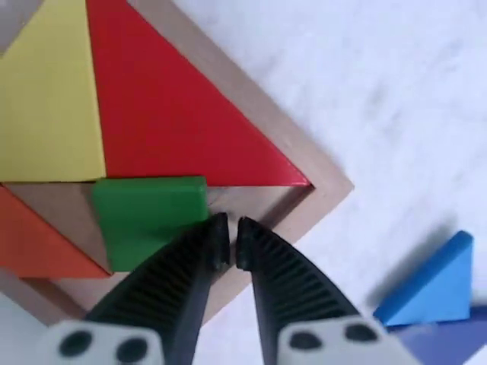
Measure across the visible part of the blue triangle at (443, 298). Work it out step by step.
Real size ~ 2.5 cm
Edges: (416, 268), (462, 319)
Apparent size = sqrt((462 - 416)**2 + (319 - 268)**2) = 69 px
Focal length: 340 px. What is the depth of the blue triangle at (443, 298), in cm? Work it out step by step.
Distance from the camera = focal length * real size / apparent size = 340 * 2.5 / 69 = 12.3 cm
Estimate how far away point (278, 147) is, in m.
0.110
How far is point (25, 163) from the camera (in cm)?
11.3
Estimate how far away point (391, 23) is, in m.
0.109
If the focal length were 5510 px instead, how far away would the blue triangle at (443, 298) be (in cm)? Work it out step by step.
Distance from the camera = focal length * real size / apparent size = 5510 * 2.5 / 69 = 199.6 cm
